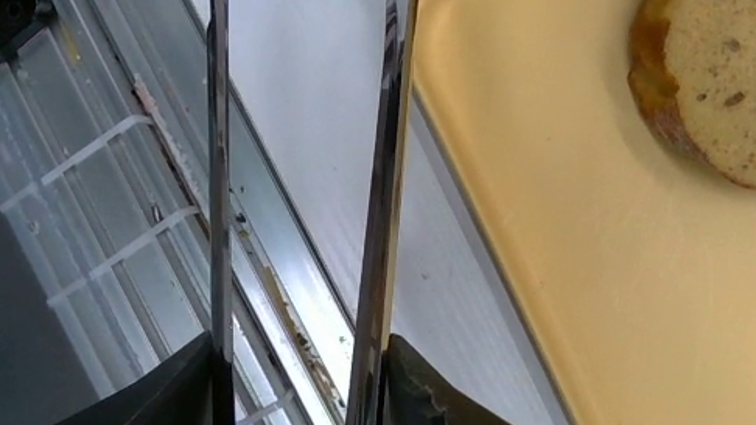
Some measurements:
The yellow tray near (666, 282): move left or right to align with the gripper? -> left
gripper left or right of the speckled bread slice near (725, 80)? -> left
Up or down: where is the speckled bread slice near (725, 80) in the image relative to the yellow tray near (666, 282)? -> up
